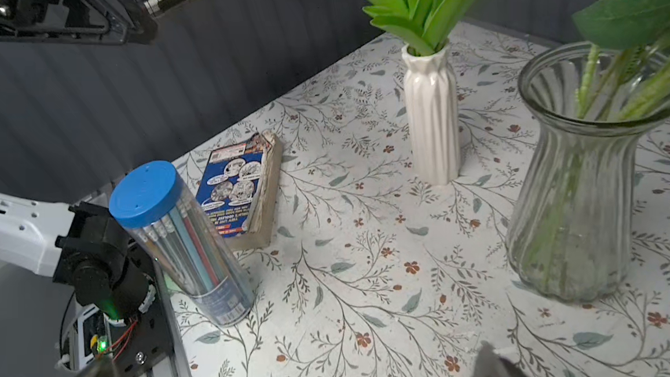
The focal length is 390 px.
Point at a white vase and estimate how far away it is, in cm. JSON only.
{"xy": [428, 81], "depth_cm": 42.6}
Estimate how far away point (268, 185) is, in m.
0.58
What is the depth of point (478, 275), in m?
0.42
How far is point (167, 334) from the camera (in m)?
0.48
